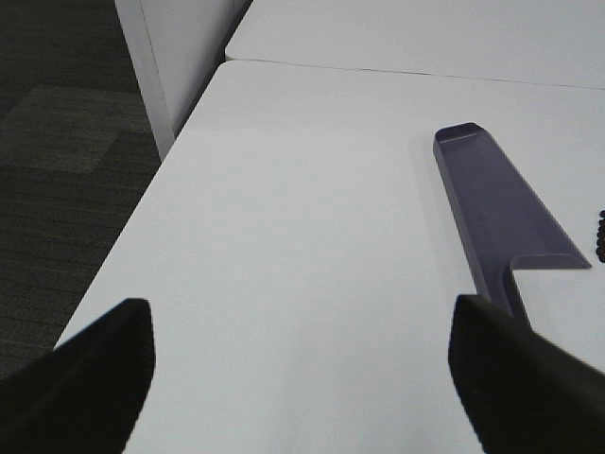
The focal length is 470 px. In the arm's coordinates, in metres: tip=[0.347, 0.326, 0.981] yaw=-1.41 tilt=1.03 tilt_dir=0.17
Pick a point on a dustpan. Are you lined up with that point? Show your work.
Dustpan: at (501, 218)
Going straight down, the gripper lands: below the picture
Offset right in the picture ≈ 0.209 m
Offset up in the picture ≈ 0.237 m
Picture right, in the arm's axes = (cos(yaw), sin(yaw)) = (cos(-1.41), sin(-1.41)) = (0.160, -0.987)
Picture up, in the arm's axes = (-sin(yaw), cos(yaw)) = (0.987, 0.160)
Move = offset right × picture right + offset up × picture up = 0.209 × (0.160, -0.987) + 0.237 × (0.987, 0.160) = (0.267, -0.168) m
Goal = tip + move = (0.347, 0.326) + (0.267, -0.168) = (0.614, 0.158) m
Distance to move = √(0.267² + (-0.168)²) = 0.315 m
Lined up (within 0.02 m)? 0.315 ≥ 0.02, so no
